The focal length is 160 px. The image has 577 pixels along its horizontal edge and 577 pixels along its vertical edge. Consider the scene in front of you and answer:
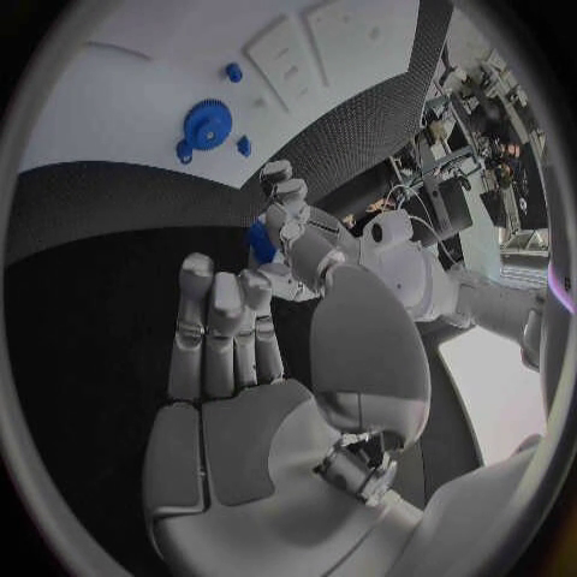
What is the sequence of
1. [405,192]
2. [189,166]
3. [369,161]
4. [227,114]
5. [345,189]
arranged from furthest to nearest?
[345,189] → [405,192] → [369,161] → [189,166] → [227,114]

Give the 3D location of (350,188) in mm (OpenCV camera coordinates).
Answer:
(510, -613, 1095)

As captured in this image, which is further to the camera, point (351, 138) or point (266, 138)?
point (351, 138)

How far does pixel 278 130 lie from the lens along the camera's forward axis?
0.218m

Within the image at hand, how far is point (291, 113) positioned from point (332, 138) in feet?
0.472

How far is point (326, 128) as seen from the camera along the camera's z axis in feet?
0.826

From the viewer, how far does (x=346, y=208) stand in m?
1.201

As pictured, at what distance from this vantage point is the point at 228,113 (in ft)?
0.470

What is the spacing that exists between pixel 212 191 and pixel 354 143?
0.355 metres

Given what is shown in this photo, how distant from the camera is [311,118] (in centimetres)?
21.6

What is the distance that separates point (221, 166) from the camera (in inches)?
9.25

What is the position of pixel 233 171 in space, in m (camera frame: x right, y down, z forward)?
(-0.093, -0.173, 0.263)

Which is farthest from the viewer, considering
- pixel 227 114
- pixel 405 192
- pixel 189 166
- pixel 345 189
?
pixel 345 189

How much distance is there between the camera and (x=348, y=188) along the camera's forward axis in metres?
1.092

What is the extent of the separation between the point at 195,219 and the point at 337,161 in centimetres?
39.7

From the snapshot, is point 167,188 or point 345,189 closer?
point 167,188

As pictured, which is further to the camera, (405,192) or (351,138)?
(405,192)

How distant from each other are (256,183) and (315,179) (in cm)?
20.7

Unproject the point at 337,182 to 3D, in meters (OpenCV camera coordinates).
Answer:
(0.195, -0.311, 0.529)

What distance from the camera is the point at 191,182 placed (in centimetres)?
23.0

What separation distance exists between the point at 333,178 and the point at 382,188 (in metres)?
0.893

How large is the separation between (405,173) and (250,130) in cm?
165.7

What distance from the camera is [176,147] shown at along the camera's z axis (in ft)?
0.498
